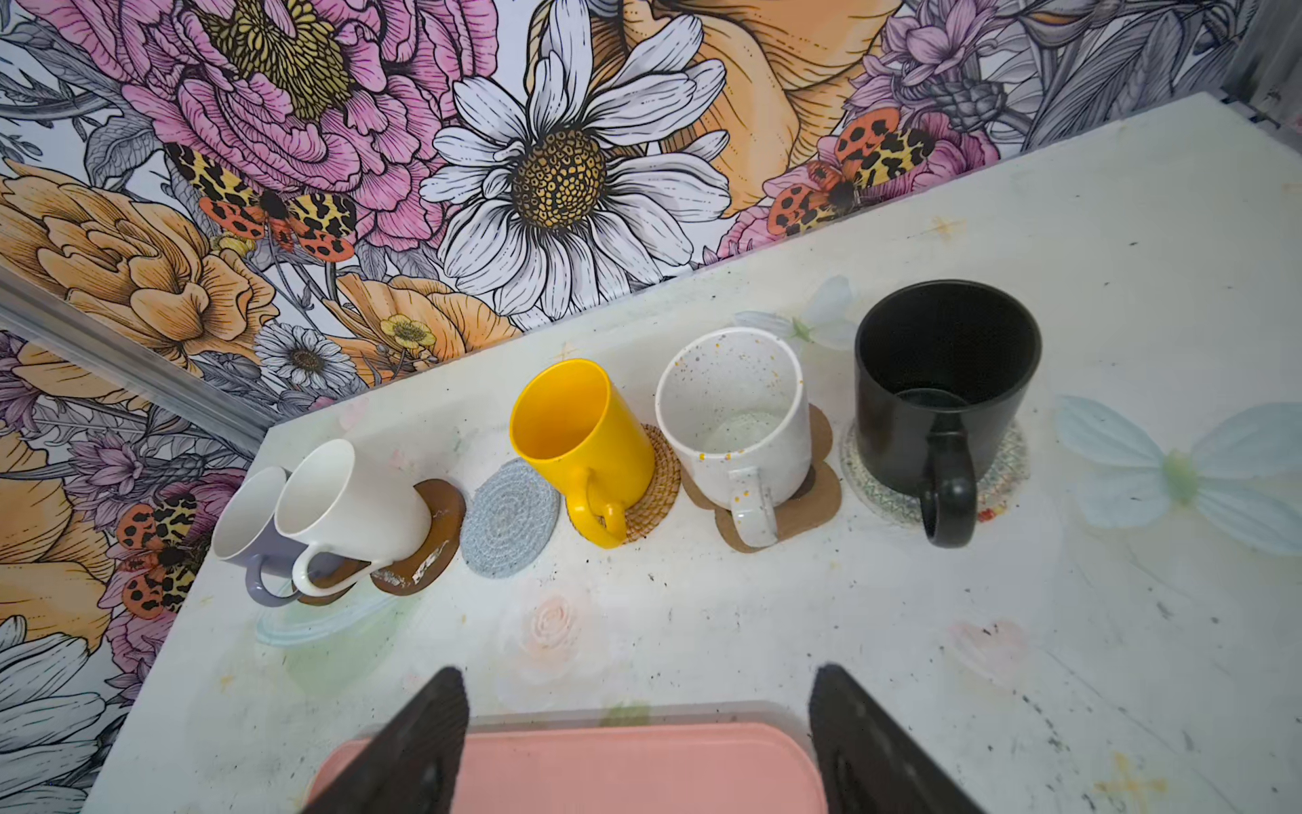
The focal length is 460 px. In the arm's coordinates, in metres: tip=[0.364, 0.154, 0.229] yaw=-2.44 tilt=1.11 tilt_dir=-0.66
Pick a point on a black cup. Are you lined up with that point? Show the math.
Black cup: pixel (944, 380)
Going straight down, the gripper lands at: (781, 733)
Gap right in the image ≈ 0.139 m
Gap up in the image ≈ 0.175 m
Image right, in the arm's axes = (cos(yaw), sin(yaw)) = (cos(-2.44), sin(-2.44)) = (-0.764, -0.645)
Image up, in the arm's axes = (-sin(yaw), cos(yaw)) = (0.645, -0.764)
Move = gap right · image right + gap up · image up = 0.139 · (-0.764, -0.645) + 0.175 · (0.645, -0.764) = (0.007, -0.223) m
Goal = tip + move = (0.364, 0.154) + (0.007, -0.223) = (0.371, -0.069) m
Length of the move = √(0.007² + (-0.223)²) = 0.223 m
Lined up (within 0.02 m)? 0.223 ≥ 0.02, so no
